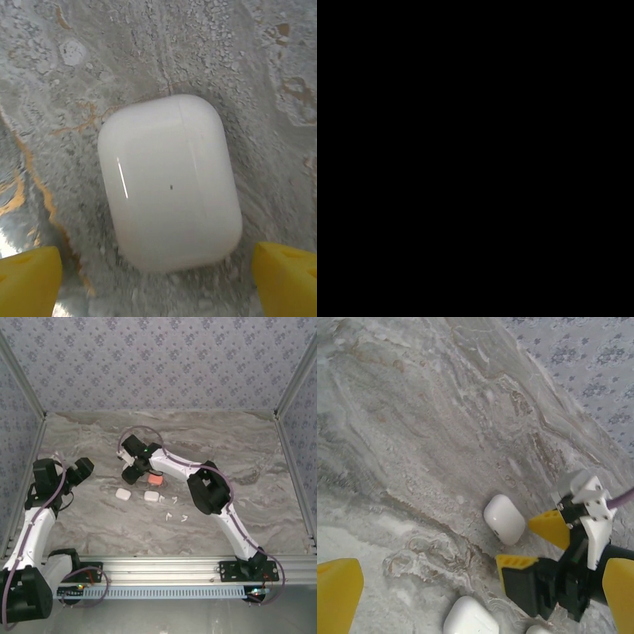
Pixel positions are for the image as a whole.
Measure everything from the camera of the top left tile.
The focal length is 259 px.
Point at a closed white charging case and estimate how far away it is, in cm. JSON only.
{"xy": [170, 181], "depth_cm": 8.3}
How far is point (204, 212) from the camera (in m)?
0.084
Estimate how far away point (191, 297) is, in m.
0.104
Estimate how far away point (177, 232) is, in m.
0.084
